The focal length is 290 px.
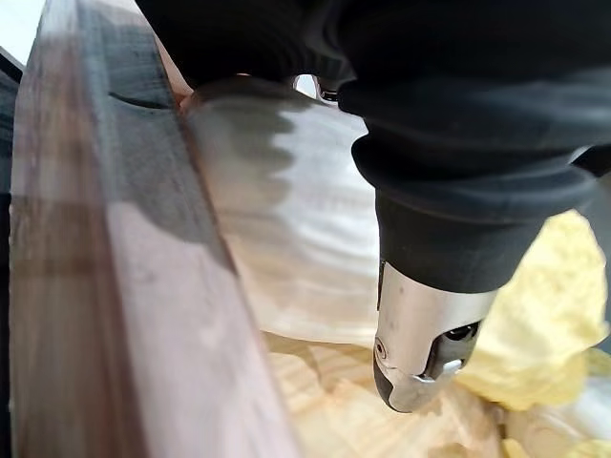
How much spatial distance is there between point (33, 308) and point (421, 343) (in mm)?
92

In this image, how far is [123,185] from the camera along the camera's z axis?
0.07m

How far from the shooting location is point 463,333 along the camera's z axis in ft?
0.23

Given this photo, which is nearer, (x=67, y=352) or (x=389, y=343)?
(x=67, y=352)

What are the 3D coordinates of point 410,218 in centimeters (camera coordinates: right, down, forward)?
(2.0, -0.4, 6.1)

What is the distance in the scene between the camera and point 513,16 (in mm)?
35

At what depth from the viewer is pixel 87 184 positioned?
69mm

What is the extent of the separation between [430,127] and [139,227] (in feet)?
0.20

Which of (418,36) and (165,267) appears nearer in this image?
(418,36)

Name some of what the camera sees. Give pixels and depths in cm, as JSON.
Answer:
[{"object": "wooden crate wall", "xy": [115, 287], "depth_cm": 5.7}]

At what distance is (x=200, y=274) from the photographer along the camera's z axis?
64 millimetres

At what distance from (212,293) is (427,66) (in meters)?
0.06

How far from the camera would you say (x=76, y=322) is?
5.9 centimetres

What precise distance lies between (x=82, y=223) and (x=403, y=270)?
0.242 feet

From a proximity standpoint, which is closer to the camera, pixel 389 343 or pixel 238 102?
pixel 389 343

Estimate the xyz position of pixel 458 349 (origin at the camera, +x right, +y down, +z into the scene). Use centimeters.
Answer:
(3.6, 2.8, 7.2)

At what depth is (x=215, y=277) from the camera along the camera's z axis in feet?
0.21

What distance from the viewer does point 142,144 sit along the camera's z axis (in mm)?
77
